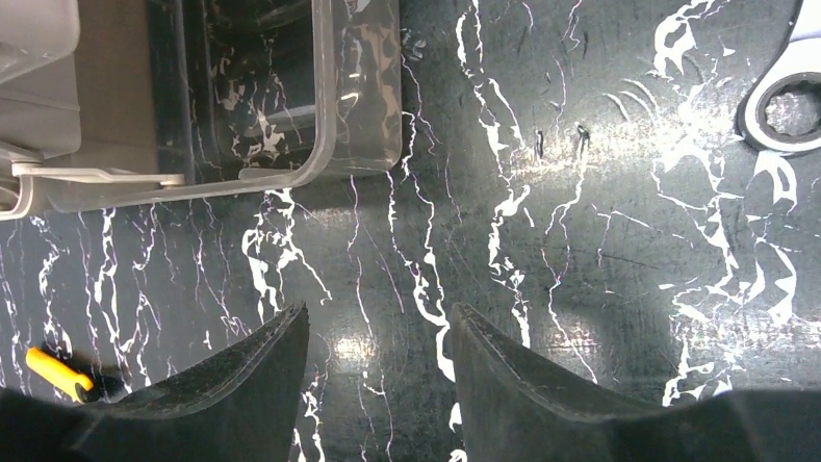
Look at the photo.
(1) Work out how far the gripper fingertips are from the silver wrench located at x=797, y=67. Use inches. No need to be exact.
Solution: Around 8in to the silver wrench located at x=797, y=67.
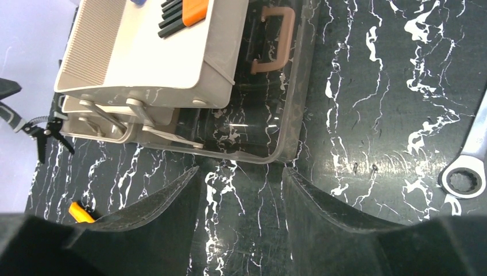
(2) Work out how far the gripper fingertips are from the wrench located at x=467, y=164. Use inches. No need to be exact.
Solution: Around 10in to the wrench located at x=467, y=164.
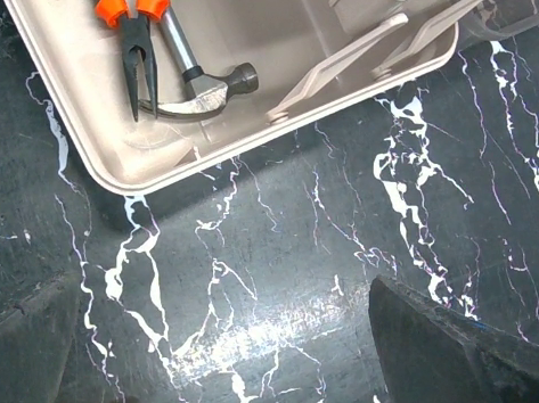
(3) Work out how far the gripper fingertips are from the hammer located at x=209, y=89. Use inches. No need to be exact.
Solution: Around 8in to the hammer located at x=209, y=89.
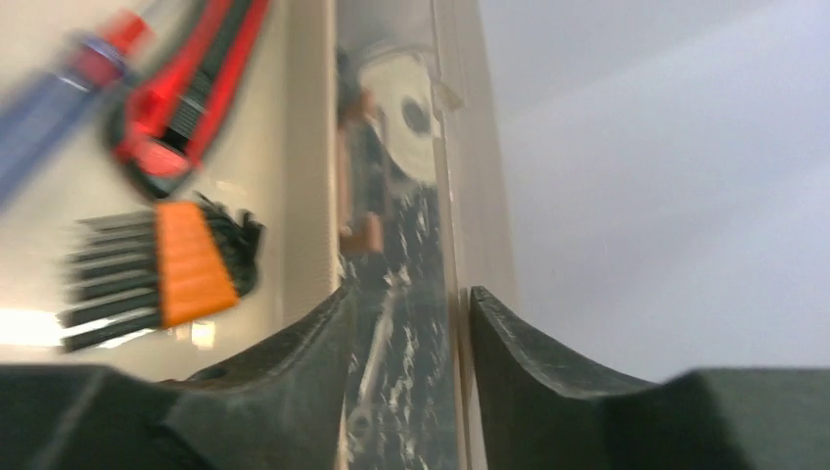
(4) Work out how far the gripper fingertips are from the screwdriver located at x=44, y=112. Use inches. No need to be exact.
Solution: Around 9in to the screwdriver located at x=44, y=112.
